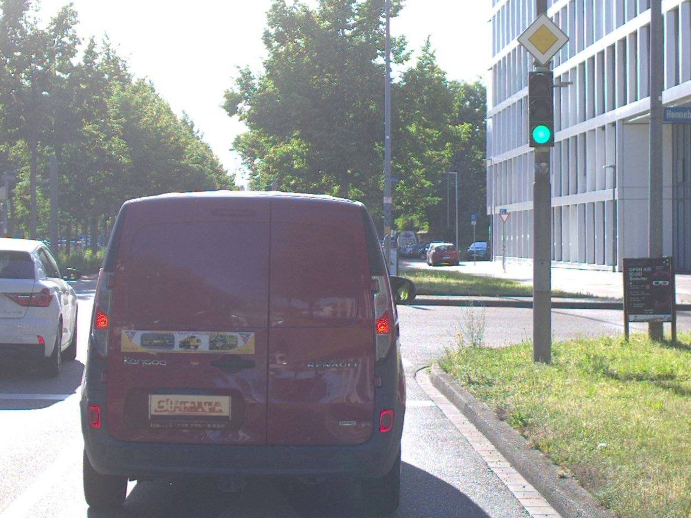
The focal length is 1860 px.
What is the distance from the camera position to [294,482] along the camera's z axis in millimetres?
9432

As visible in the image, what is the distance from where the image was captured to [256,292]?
9.50 m

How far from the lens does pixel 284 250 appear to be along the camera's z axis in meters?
9.57

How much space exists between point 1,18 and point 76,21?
2.97m

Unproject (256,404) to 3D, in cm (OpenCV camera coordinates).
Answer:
(-45, 73, 945)

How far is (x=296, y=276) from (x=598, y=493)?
7.48 feet

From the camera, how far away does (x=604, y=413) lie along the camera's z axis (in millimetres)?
14469

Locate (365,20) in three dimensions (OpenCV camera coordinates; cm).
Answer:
(70, -821, 6434)

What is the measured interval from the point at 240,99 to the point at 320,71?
15.5 feet

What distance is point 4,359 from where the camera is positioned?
18407 mm

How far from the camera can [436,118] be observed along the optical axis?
2566 inches

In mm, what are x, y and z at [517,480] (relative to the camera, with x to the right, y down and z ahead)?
(1113, 1426, 12036)

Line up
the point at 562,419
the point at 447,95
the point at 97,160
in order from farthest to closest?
the point at 97,160, the point at 447,95, the point at 562,419

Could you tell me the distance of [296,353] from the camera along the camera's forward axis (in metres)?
9.51

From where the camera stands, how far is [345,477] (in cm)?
948

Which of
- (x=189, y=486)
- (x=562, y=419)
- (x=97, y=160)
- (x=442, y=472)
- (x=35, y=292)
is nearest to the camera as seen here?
(x=189, y=486)

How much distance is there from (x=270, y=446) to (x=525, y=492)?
2484mm

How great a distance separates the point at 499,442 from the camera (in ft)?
46.0

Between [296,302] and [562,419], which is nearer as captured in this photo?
[296,302]

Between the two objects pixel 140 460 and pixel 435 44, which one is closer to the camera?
pixel 140 460

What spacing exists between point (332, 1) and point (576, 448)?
5397 cm

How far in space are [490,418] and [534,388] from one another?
165 centimetres

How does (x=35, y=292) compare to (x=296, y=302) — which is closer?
(x=296, y=302)
